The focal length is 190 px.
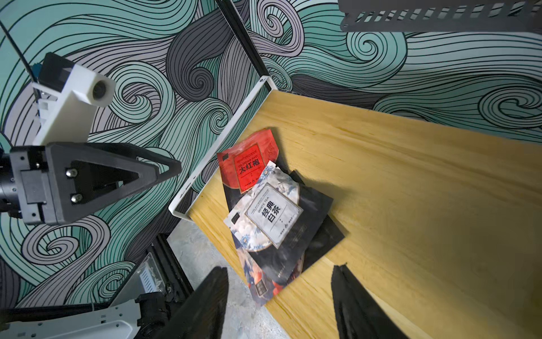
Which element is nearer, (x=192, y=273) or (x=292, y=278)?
(x=292, y=278)

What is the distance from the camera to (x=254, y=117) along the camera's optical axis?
0.264m

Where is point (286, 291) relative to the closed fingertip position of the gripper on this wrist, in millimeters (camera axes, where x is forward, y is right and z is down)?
(61, 8, 45)

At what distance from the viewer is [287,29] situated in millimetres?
550

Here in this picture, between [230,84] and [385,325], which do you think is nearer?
[385,325]

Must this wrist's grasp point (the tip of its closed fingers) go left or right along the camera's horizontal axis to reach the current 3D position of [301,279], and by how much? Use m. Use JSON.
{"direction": "right", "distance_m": 0.020}

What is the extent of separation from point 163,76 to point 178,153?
0.781 ft

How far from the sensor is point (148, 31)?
19.82 inches

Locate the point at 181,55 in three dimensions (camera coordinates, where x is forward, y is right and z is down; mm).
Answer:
(577, -289, -316)

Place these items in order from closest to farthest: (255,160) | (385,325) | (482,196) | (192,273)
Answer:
(385,325) → (482,196) → (255,160) → (192,273)

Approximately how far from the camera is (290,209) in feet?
0.564

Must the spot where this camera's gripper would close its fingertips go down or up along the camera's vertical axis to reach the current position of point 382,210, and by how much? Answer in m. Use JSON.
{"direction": "up", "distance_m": 0.019}

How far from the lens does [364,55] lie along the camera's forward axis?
0.469 m

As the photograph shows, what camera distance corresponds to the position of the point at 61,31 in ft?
1.332

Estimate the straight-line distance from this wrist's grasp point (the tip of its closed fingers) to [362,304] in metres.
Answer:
0.040

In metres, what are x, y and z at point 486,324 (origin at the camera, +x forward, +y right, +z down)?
(0.104, 0.116, 0.081)

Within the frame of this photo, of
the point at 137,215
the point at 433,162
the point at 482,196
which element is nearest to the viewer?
the point at 482,196

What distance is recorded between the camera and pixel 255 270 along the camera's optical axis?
6.63 inches

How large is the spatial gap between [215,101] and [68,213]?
0.607 m

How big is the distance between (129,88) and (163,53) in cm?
13.1

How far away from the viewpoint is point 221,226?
0.212 meters

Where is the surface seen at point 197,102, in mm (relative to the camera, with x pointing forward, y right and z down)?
(662, -274, -210)

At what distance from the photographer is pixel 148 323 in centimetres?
43.9

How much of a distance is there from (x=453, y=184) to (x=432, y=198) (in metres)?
0.017

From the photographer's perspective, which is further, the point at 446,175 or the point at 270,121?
the point at 270,121

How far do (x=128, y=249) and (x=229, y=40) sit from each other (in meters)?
0.775
